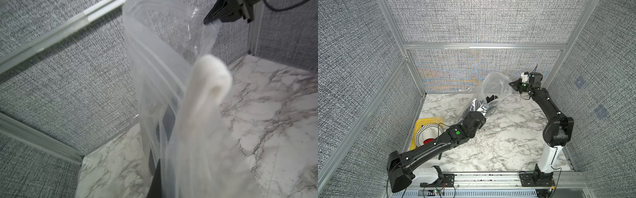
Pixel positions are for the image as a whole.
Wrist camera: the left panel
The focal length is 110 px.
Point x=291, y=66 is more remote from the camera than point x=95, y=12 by 11.6cm.
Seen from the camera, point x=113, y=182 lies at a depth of 44.3cm.
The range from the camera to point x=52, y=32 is 35.6cm.
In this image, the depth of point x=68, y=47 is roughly 40.0cm.
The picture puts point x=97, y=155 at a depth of 56.0cm.
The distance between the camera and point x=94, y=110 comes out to 55.9cm.
